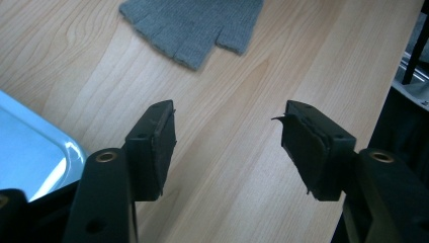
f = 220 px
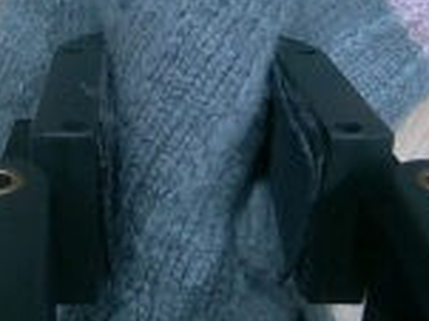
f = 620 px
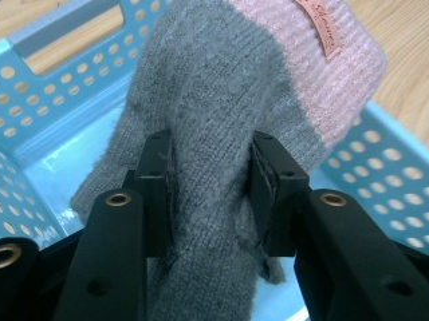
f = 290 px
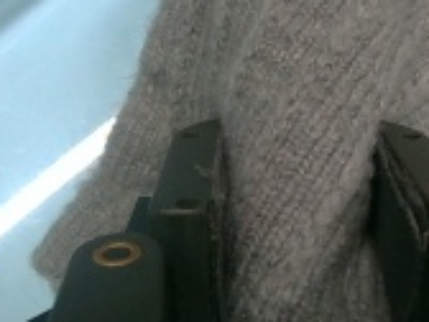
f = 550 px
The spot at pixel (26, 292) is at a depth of 6 inches.
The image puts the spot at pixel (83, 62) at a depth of 6 inches.
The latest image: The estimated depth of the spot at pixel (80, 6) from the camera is 6 inches.
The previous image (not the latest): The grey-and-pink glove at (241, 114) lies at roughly 4 inches from the camera.
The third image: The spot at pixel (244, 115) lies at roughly 4 inches from the camera.
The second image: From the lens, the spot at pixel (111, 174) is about 4 inches away.
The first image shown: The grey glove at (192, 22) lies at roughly 8 inches from the camera.
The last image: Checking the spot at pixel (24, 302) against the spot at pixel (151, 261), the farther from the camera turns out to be the spot at pixel (24, 302).
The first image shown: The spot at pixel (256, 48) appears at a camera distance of 8 inches.
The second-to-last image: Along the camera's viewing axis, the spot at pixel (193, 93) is 4 inches out.
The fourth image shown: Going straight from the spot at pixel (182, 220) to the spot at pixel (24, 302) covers 3 inches.
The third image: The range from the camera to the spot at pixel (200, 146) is 4 inches.
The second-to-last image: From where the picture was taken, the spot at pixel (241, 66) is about 4 inches away.
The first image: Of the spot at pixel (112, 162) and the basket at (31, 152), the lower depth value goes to the spot at pixel (112, 162).
